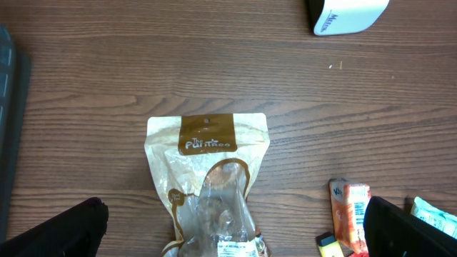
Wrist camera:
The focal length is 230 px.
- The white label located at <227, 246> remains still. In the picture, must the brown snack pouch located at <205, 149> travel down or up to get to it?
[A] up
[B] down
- [B]
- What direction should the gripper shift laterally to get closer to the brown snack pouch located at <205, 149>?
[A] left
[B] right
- [A]
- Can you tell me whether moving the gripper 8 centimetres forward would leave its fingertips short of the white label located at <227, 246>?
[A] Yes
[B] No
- [A]
